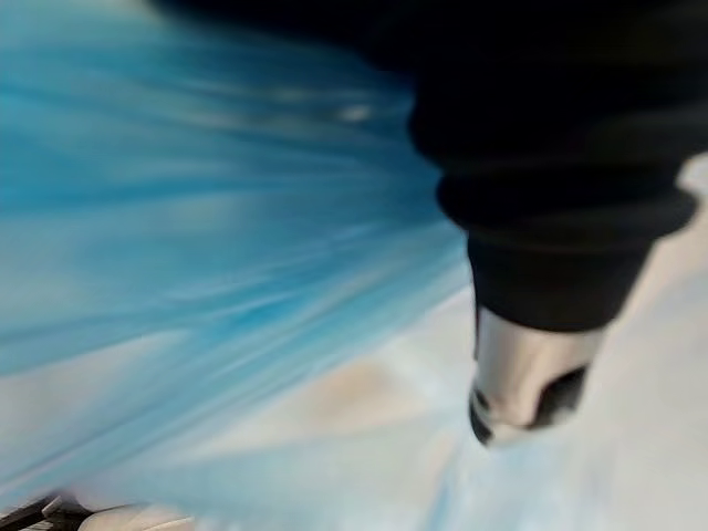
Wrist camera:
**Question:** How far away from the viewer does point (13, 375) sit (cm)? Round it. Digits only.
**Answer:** 22

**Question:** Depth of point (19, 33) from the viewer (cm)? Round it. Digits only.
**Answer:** 16

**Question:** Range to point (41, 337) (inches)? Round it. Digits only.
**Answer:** 9

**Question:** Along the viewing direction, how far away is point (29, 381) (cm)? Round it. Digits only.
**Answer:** 24

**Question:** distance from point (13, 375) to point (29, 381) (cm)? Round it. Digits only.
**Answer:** 2

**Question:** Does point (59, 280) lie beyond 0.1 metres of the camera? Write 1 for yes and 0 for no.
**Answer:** 1

